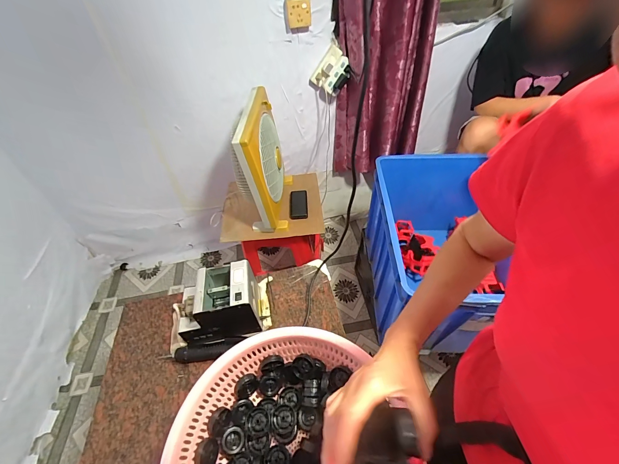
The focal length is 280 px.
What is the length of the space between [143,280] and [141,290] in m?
0.076

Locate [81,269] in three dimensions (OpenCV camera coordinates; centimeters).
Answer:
(-123.1, 20.1, 153.3)

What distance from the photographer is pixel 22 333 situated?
3.938ft

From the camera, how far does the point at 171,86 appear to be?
41.40 inches

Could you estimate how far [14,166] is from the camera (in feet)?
3.837

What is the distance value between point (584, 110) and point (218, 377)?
0.600 metres

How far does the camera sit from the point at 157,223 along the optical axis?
5.131 feet

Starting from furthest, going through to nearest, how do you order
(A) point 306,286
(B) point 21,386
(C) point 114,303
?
1. (C) point 114,303
2. (B) point 21,386
3. (A) point 306,286

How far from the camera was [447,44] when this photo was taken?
4.455 ft

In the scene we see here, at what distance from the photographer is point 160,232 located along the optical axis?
1617 mm

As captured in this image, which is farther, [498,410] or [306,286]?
[306,286]

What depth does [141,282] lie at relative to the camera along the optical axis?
1.637 meters

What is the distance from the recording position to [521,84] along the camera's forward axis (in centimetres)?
111.7

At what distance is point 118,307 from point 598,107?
1.879 meters

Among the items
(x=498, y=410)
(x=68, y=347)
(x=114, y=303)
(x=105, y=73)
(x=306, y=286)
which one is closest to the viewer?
(x=498, y=410)

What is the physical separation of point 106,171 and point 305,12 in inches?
44.99

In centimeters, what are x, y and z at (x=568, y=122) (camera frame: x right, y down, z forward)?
(17.6, -7.5, 19.3)

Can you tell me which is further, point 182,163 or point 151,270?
point 151,270

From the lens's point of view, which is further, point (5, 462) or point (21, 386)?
point (21, 386)

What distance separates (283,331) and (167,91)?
1016 mm

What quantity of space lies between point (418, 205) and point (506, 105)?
0.522m

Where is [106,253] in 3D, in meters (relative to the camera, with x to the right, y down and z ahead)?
(-1.142, 0.122, 1.598)

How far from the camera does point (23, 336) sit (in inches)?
47.30
